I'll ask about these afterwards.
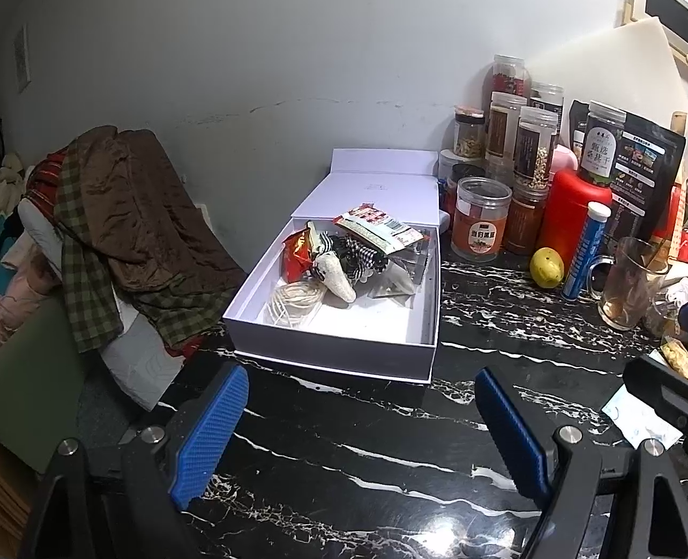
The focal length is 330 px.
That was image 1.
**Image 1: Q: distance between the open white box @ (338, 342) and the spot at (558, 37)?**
about 648 mm

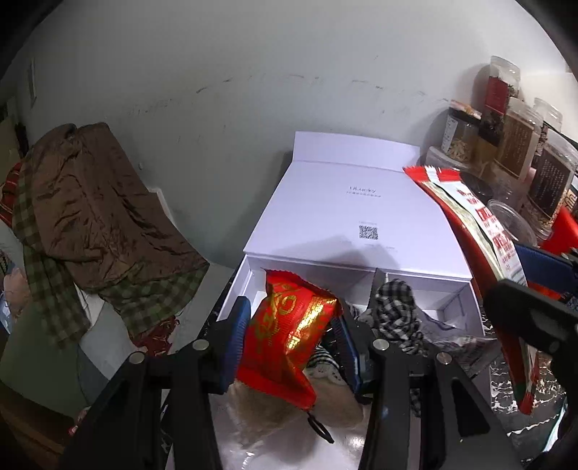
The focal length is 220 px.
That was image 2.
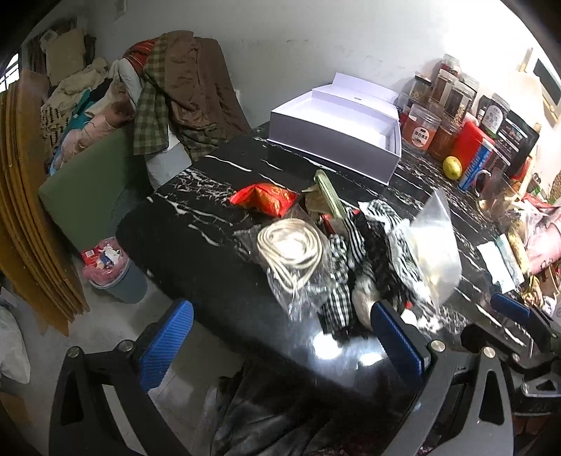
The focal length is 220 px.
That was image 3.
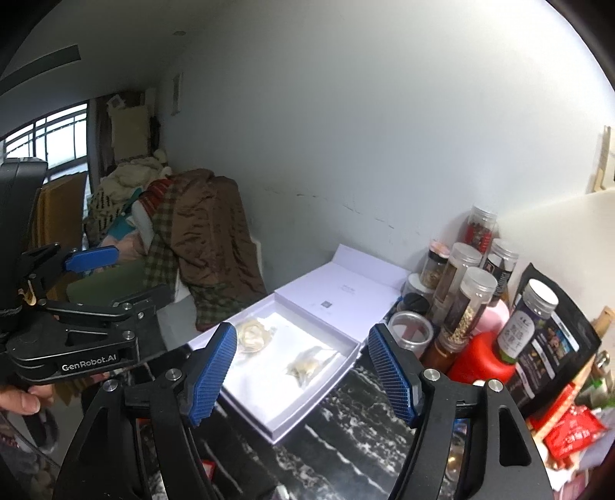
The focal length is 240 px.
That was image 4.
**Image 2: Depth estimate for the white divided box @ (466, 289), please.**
about 162 mm

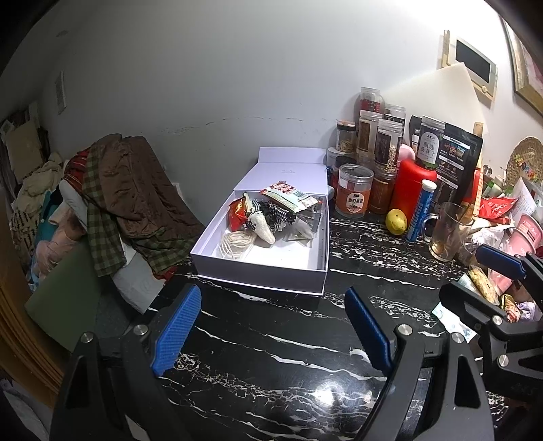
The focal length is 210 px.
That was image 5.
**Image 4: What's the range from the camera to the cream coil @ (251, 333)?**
about 435 mm

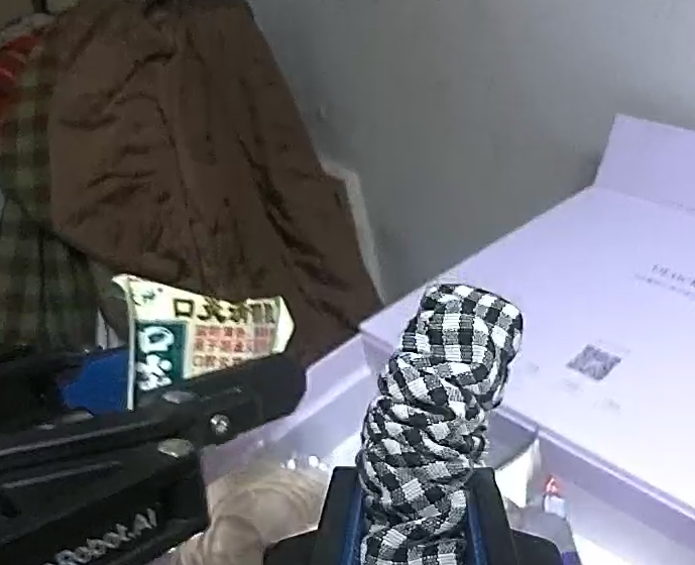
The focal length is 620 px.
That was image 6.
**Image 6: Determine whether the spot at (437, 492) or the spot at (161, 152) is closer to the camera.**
the spot at (437, 492)

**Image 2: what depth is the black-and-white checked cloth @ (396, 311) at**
about 104 mm

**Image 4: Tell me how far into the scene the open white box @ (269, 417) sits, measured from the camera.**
about 321 mm

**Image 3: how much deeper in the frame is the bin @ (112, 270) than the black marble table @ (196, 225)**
about 410 mm

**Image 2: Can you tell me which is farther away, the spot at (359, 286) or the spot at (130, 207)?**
the spot at (130, 207)

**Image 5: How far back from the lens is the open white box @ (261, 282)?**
about 333 mm

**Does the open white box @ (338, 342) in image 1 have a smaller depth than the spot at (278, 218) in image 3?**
no

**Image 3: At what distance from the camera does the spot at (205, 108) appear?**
about 708 mm

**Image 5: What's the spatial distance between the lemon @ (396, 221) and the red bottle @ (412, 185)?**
about 92 mm

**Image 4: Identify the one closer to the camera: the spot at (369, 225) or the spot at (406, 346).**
the spot at (406, 346)

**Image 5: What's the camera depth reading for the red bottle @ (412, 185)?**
about 378 mm

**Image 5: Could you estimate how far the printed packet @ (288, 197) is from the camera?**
about 389 mm

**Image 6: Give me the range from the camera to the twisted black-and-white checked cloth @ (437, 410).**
about 118 mm

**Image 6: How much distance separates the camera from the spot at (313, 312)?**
about 826 mm

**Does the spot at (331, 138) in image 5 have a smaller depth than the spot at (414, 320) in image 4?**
no

